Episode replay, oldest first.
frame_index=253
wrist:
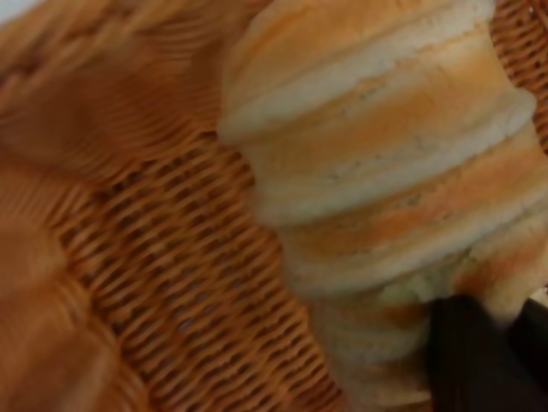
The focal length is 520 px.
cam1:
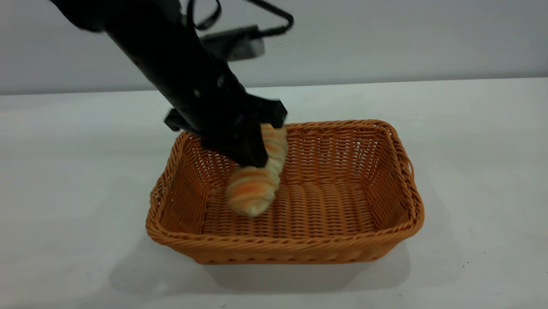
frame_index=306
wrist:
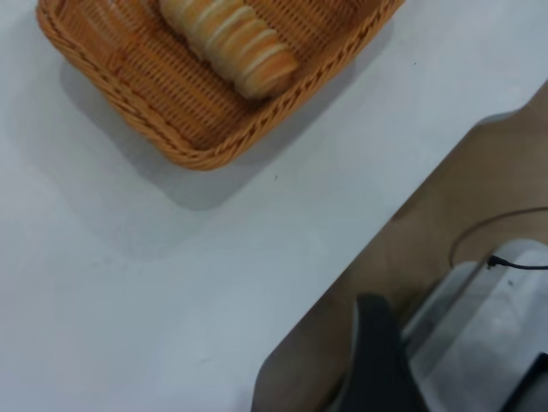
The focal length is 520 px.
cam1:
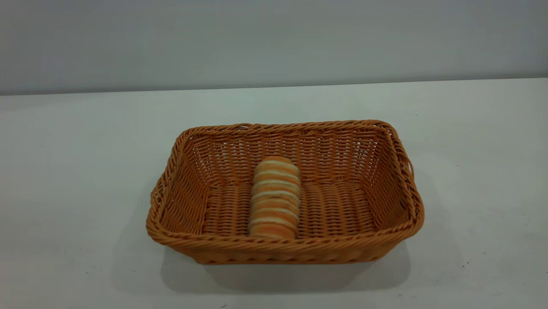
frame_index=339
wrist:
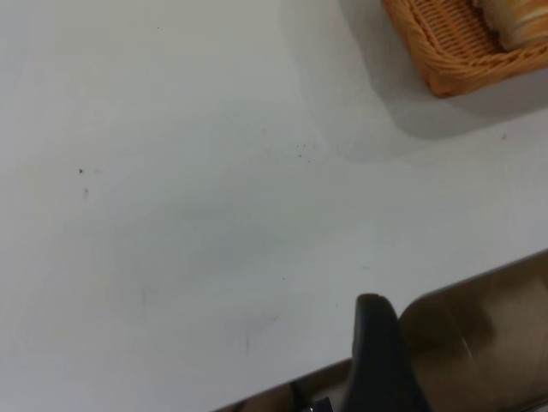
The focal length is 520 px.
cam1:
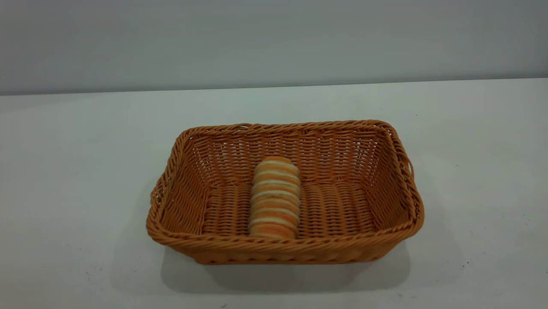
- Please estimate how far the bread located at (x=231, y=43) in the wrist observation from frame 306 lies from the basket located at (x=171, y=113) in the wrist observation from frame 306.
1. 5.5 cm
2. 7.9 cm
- 2
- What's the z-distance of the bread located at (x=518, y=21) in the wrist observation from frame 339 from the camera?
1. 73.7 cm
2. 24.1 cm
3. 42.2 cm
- 3
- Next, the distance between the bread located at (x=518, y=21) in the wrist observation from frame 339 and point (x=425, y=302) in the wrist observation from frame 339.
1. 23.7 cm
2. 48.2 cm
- 1
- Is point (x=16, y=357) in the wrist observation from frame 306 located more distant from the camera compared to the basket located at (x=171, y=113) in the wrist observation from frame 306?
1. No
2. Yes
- 1
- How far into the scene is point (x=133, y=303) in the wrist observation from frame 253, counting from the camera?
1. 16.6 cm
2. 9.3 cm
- 1
